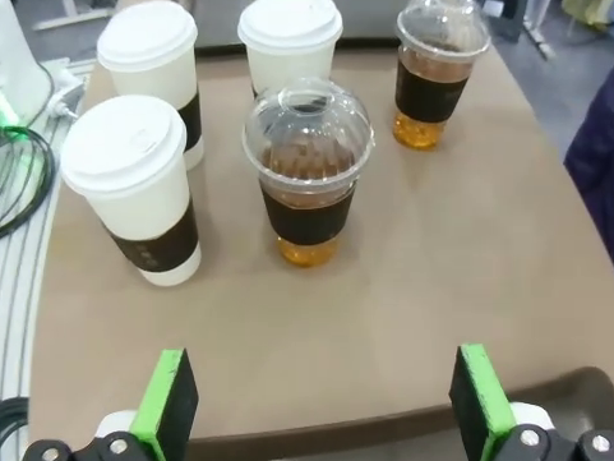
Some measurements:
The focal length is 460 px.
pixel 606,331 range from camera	38.4 centimeters.
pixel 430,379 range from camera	36.4 centimeters.
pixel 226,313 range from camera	39.5 centimeters.
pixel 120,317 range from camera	38.9 centimeters.
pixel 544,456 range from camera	8.1 centimeters.
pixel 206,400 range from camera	35.3 centimeters.
